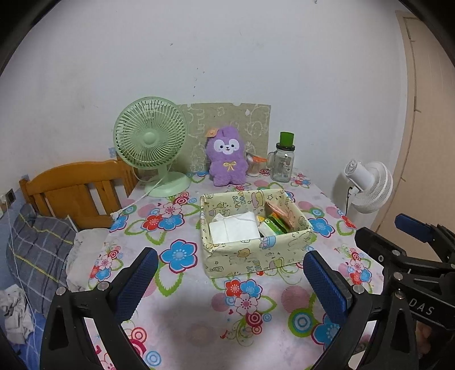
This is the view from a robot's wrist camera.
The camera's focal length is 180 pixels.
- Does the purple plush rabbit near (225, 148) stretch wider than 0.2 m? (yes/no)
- No.
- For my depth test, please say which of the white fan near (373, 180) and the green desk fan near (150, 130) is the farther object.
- The white fan is deeper.
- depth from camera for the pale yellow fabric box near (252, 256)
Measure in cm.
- Around 27.8 cm.
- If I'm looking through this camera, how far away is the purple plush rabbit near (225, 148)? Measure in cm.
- It's 59.5 cm away.
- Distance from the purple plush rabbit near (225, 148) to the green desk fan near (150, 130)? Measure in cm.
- Somewhere around 27.3 cm.
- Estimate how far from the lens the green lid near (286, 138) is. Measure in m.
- About 0.573 m.
